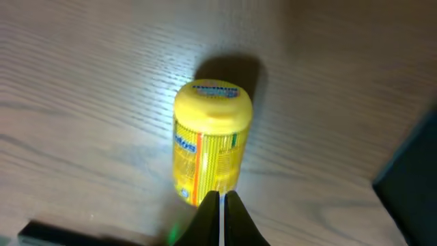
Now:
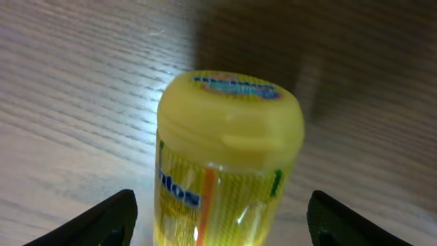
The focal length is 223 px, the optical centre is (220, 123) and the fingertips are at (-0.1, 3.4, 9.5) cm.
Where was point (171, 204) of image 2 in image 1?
[181, 152]
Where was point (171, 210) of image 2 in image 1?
[181, 156]
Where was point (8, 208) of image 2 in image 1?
[75, 169]
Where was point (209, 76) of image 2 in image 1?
[201, 84]
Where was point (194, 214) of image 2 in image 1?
[193, 157]
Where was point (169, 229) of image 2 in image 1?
[181, 166]
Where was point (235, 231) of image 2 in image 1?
[213, 166]
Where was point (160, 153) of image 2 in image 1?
[175, 126]
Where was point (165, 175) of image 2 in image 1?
[178, 137]
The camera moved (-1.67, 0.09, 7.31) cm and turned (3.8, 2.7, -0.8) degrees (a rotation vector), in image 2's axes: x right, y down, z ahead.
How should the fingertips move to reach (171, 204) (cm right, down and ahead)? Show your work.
Match in image 1: (181, 152)
Lens distortion: small
Corrected for the turn = (181, 152) rotated by (-3.8, -2.7, 0.8) degrees = (169, 167)
Shift in y = 167 - 204 = -37 px
Pixels from centre = 167 - 123 = 44 px
Depth = (focal length * move down - pixels from centre * move ahead) / shift = (223 * 0.09 - 44 * 7.31) / (-37) = (20.07 - 321.64) / (-37) = -301.57 / (-37) = 8.2 cm
Right of the camera = (x - centre x) * depth / focal length = (171 - 220) * 8.2 / 223 = -1.8 cm
Down from the camera = (y - centre y) * depth / focal length = (204 - 123) * 8.2 / 223 = 3.0 cm
Offset = (right, down, depth) - fingertips = (-1.8, 3.0, 8.2) - (-0.1, 3.4, 9.5) = (-1.7, -0.4, -1.3) cm
Would closing now pinch that exact spot? yes
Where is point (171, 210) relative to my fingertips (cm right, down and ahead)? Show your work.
Match in image 1: (181, 156)
Lens distortion: small
Corrected for the turn = (181, 156) rotated by (-3.8, -2.7, 0.8) degrees = (169, 171)
Shift in y = 171 - 210 = -39 px
Pixels from centre = 171 - 123 = 48 px
Depth = (focal length * move down - pixels from centre * move ahead) / shift = (223 * 0.09 - 48 * 7.31) / (-39) = (20.07 - 350.88) / (-39) = -330.81 / (-39) = 8.5 cm
Right of the camera = (x - centre x) * depth / focal length = (171 - 220) * 8.5 / 223 = -1.9 cm
Down from the camera = (y - centre y) * depth / focal length = (210 - 123) * 8.5 / 223 = 3.3 cm
Offset = (right, down, depth) - fingertips = (-1.9, 3.3, 8.5) - (-0.1, 3.4, 9.5) = (-1.8, -0.1, -1.0) cm
Would closing now pinch that exact spot? yes
